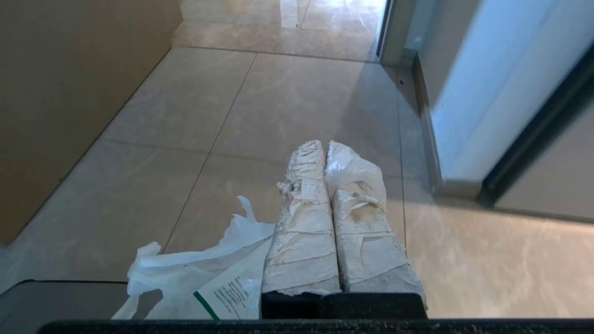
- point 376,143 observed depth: 103 cm
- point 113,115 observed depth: 111 cm
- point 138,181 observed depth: 93 cm
